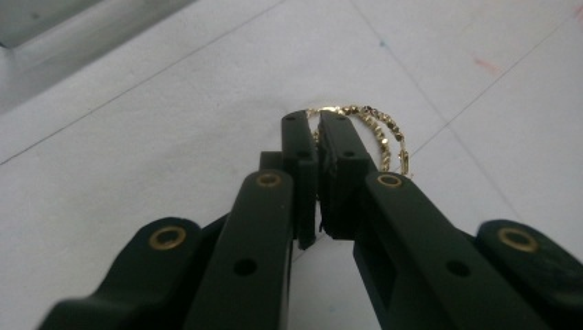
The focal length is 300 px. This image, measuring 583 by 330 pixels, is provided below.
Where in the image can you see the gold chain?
[381, 134]

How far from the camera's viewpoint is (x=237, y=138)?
12.1 centimetres

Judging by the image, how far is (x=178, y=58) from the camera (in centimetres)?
12.2

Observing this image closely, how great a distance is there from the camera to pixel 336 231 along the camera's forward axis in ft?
0.30

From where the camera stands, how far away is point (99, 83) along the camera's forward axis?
115 millimetres

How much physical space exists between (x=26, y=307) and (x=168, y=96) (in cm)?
8.6

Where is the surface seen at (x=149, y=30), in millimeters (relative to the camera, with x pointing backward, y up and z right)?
(-122, 55, -59)

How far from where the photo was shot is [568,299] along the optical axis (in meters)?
0.05

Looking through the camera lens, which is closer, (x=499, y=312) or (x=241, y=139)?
(x=499, y=312)

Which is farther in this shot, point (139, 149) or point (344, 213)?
point (139, 149)

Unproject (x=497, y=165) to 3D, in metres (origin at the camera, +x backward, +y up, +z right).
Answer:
(-0.143, 0.000, 0.099)

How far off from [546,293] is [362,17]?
5.18 inches

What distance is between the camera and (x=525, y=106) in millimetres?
152

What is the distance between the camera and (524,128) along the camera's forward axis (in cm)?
15.0

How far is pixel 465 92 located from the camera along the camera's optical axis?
0.483 ft

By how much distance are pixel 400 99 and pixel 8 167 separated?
6.21 inches

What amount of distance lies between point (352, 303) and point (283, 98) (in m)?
0.09
